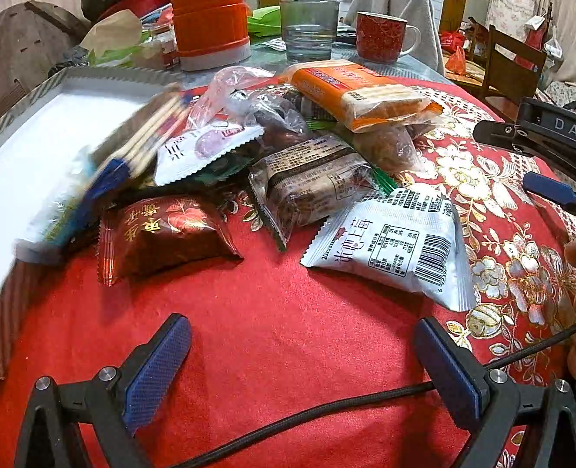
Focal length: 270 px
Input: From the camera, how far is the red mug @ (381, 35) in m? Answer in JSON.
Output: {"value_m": 0.325}
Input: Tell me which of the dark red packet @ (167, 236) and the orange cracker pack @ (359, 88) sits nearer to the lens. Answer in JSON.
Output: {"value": "dark red packet"}
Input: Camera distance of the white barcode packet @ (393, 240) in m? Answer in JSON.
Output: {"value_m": 0.115}
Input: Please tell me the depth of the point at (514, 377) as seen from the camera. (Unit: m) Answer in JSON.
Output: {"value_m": 0.084}
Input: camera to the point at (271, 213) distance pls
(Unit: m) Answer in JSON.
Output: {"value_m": 0.145}
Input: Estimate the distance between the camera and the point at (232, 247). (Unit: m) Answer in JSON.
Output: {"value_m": 0.135}
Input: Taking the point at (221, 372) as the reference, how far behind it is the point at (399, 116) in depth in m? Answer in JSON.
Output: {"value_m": 0.044}
